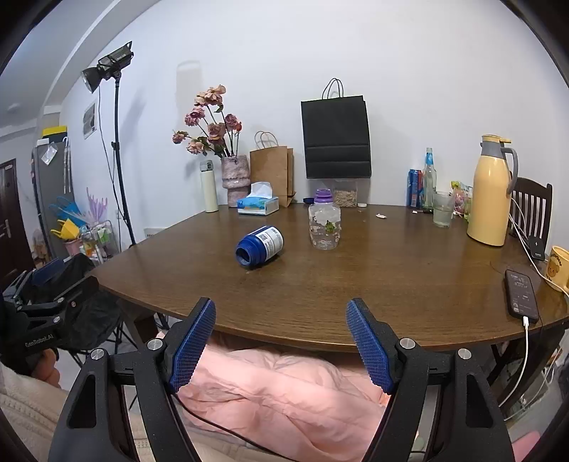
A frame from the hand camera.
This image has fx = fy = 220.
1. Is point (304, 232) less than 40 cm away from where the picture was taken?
no
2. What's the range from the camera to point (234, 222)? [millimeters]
Approximately 754 mm.
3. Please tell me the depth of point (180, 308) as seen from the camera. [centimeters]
About 31.1 cm.
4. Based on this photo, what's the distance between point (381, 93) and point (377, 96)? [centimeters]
They're about 2.6 cm apart.
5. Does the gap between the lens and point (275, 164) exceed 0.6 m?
yes
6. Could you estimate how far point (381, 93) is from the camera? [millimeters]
I'd estimate 700 mm.
